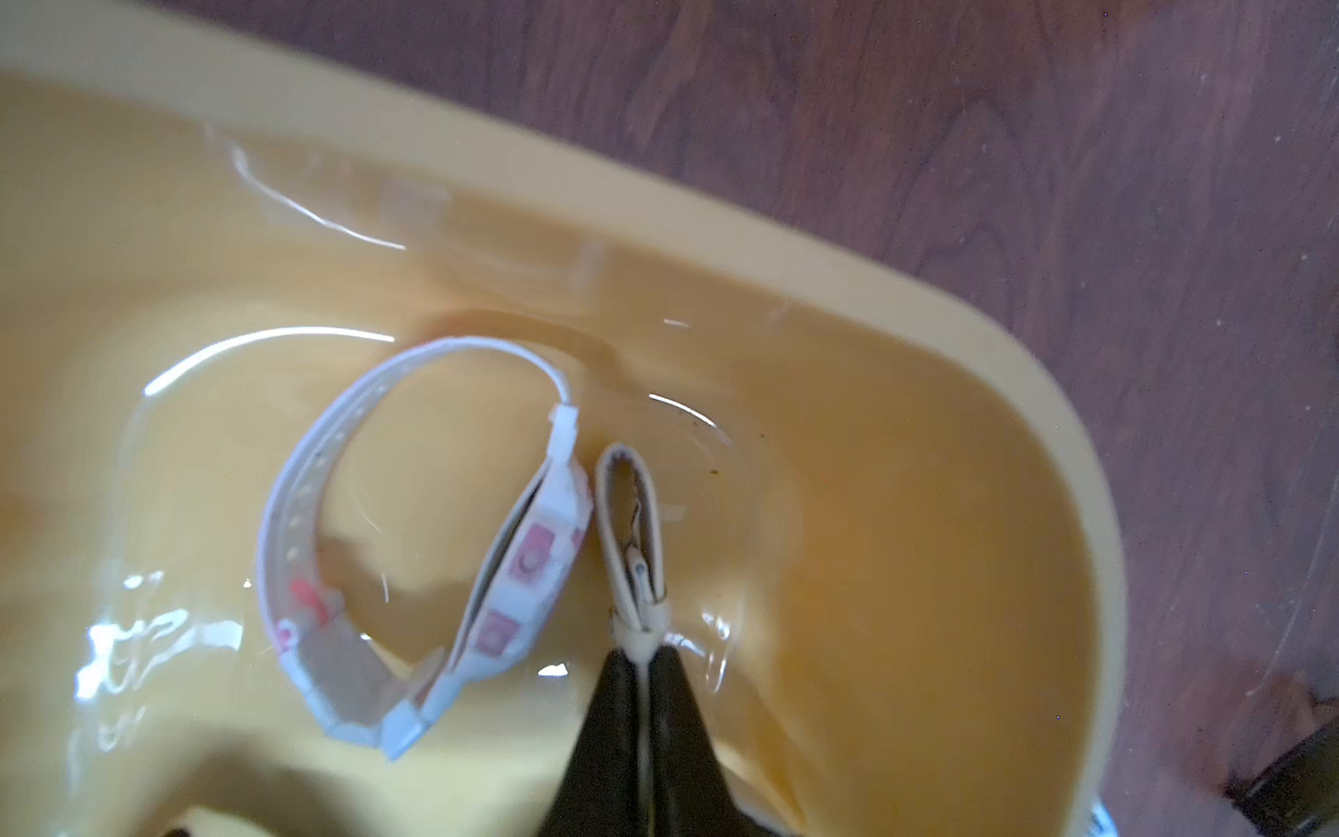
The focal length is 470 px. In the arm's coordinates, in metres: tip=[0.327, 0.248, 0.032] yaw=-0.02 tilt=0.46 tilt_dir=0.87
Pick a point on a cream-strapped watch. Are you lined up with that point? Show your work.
Cream-strapped watch: at (610, 536)
Spot straight below the gripper: (631, 632)
Gap right in the image ~ -0.005 m
Gap up in the image ~ 0.025 m
Image right, in the arm's axes = (cos(yaw), sin(yaw)) = (cos(-0.02), sin(-0.02)) = (1.000, -0.020)
Image up, in the arm's axes = (-sin(yaw), cos(yaw)) = (0.020, 1.000)
Move = gap right * image right + gap up * image up = -0.005 * (1.000, -0.020) + 0.025 * (0.020, 1.000) = (-0.005, 0.025) m
Goal = tip + move = (0.327, 0.248) + (-0.005, 0.025) = (0.322, 0.273) m
Distance to move = sqrt((-0.005)**2 + 0.025**2) = 0.025 m
Lined up (within 0.02 m)? 0.025 >= 0.02, so no
